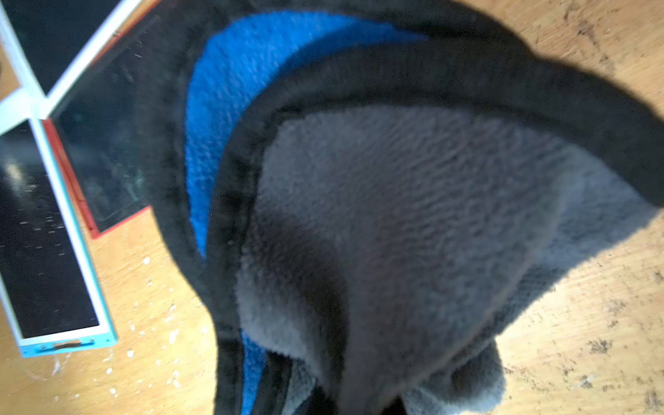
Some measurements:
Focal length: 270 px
Q: Now find how far the spot at pixel (x=108, y=219) is from the spot at pixel (x=58, y=312). Measure in inches.
A: 6.1 in
Q: Which object has the greater depth, the spot at pixel (x=607, y=45) or the spot at pixel (x=58, y=312)?
A: The spot at pixel (x=58, y=312) is more distant.
Q: What distance is the spot at pixel (x=97, y=338) from the camera at, in inches?
A: The spot at pixel (x=97, y=338) sits about 13.1 in away.
